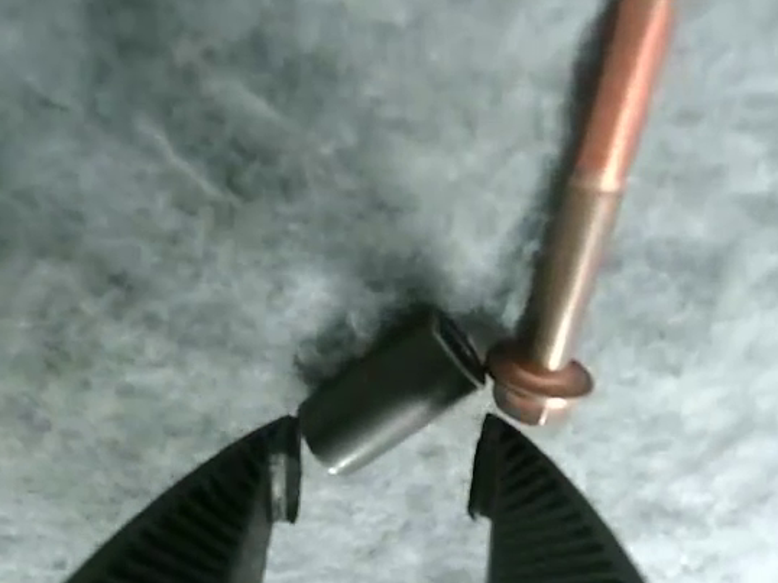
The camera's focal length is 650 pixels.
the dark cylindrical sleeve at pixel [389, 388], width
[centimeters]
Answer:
1.7 cm
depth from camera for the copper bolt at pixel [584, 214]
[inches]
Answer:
4.3 in
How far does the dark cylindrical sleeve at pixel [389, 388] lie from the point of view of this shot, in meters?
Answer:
0.123 m
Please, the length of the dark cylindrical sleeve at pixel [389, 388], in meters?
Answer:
0.038 m
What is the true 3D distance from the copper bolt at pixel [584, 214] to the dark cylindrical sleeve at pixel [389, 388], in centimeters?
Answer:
4.6 cm
